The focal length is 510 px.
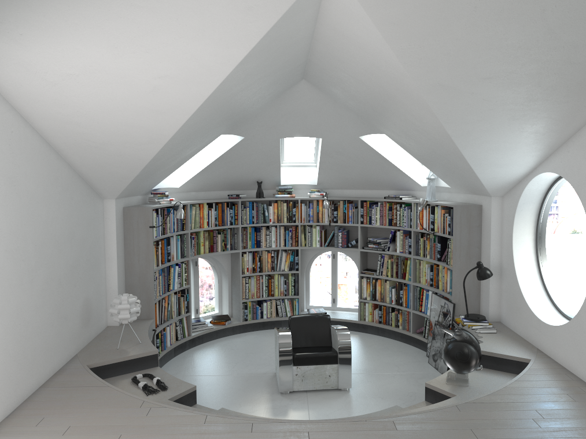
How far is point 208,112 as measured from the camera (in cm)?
435

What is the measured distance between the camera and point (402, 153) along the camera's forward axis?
7.03m

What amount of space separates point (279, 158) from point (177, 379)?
359 centimetres

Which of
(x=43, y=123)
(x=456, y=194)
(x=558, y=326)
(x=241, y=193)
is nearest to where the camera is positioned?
(x=43, y=123)

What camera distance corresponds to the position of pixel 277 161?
294 inches

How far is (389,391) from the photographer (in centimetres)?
581

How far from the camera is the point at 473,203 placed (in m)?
6.45

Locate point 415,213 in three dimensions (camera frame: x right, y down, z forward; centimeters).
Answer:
(170, -9, 709)

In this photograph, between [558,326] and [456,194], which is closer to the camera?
[558,326]

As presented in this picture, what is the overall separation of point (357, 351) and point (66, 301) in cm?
389

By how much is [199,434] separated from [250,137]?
407 cm

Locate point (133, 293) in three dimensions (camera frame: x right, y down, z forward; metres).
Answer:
(-1.93, 0.90, 6.24)

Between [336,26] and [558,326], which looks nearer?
[336,26]

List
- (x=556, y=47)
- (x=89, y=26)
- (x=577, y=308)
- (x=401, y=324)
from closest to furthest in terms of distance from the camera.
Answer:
(x=89, y=26), (x=556, y=47), (x=401, y=324), (x=577, y=308)

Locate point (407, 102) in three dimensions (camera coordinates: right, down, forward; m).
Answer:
(0.95, -0.97, 4.23)

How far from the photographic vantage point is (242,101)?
4.88m

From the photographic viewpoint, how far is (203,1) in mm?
2831

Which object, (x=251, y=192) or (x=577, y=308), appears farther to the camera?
(x=577, y=308)

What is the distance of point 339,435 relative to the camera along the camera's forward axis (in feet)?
11.6

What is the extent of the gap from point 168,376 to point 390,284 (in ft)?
12.3

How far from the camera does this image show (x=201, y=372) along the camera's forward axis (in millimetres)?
6378

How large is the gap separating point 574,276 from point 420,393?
16.7m

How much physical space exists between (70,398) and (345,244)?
183 inches
